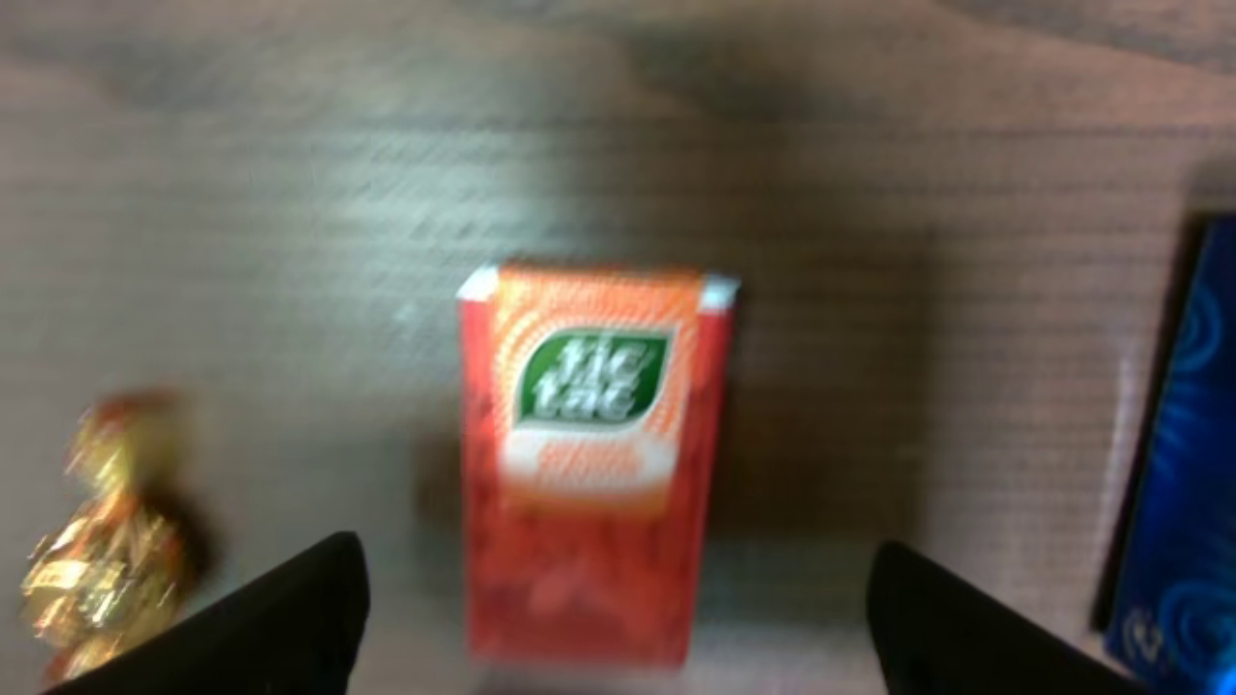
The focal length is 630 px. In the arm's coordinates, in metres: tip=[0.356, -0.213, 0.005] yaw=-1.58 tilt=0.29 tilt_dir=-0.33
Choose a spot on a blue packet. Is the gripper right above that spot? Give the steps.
Blue packet: at (1177, 464)
Spot straight below the gripper: (605, 573)
Offset right in the image ≈ 0.091 m
Offset up in the image ≈ 0.017 m
Image right, in the arm's axes = (cos(yaw), sin(yaw)) = (cos(-1.58), sin(-1.58)) = (-0.009, -1.000)
Image up, in the arm's axes = (-sin(yaw), cos(yaw)) = (1.000, -0.009)
Move = offset right × image right + offset up × image up = 0.091 × (-0.009, -1.000) + 0.017 × (1.000, -0.009) = (0.016, -0.091) m
Goal = tip + move = (0.356, -0.213) + (0.016, -0.091) = (0.372, -0.304) m
Distance to move = √(0.016² + (-0.091)²) = 0.092 m
Lined up (within 0.02 m)? 0.092 ≥ 0.02, so no
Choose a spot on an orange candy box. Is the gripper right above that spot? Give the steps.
Orange candy box: at (595, 454)
Spot straight below the gripper: (605, 573)
Offset right in the image ≈ -0.002 m
Offset up in the image ≈ 0.020 m
Image right, in the arm's axes = (cos(yaw), sin(yaw)) = (cos(-1.58), sin(-1.58)) = (-0.009, -1.000)
Image up, in the arm's axes = (-sin(yaw), cos(yaw)) = (1.000, -0.009)
Move = offset right × image right + offset up × image up = -0.002 × (-0.009, -1.000) + 0.020 × (1.000, -0.009) = (0.020, 0.002) m
Goal = tip + move = (0.356, -0.213) + (0.020, 0.002) = (0.376, -0.211) m
Distance to move = √(0.020² + 0.002²) = 0.02010 m
Lined up (within 0.02 m)? 0.02010 ≥ 0.02, so no
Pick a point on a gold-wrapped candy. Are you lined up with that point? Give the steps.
Gold-wrapped candy: at (107, 541)
Spot straight below the gripper: (605, 573)
Offset right in the image ≈ -0.082 m
Offset up in the image ≈ 0.002 m
Image right, in the arm's axes = (cos(yaw), sin(yaw)) = (cos(-1.58), sin(-1.58)) = (-0.009, -1.000)
Image up, in the arm's axes = (-sin(yaw), cos(yaw)) = (1.000, -0.009)
Move = offset right × image right + offset up × image up = -0.082 × (-0.009, -1.000) + 0.002 × (1.000, -0.009) = (0.003, 0.082) m
Goal = tip + move = (0.356, -0.213) + (0.003, 0.082) = (0.359, -0.131) m
Distance to move = √(0.003² + 0.082²) = 0.082 m
Lined up (within 0.02 m)? 0.082 ≥ 0.02, so no
